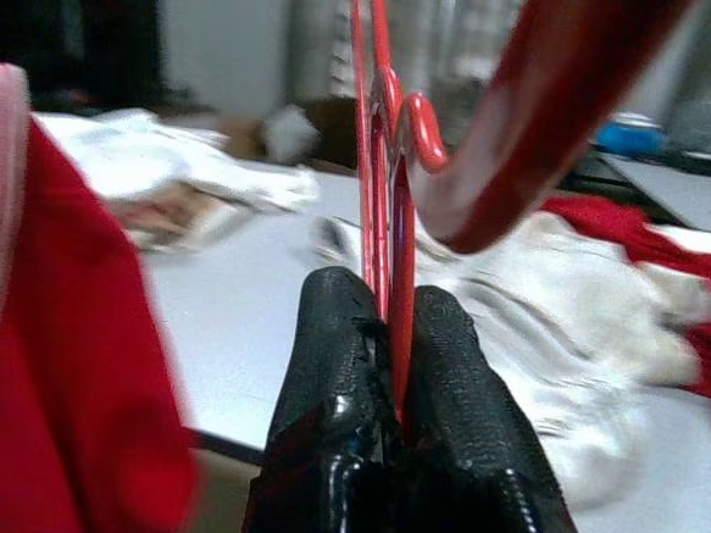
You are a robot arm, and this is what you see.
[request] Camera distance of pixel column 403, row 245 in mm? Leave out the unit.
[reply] 72
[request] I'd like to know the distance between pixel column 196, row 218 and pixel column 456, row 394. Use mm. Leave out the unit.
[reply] 517
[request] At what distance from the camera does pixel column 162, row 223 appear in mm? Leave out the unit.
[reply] 505
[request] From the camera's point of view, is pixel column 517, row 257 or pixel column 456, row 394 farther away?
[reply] pixel column 517, row 257
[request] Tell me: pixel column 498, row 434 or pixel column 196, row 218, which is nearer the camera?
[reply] pixel column 498, row 434
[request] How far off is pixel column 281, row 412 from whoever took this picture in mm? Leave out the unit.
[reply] 62
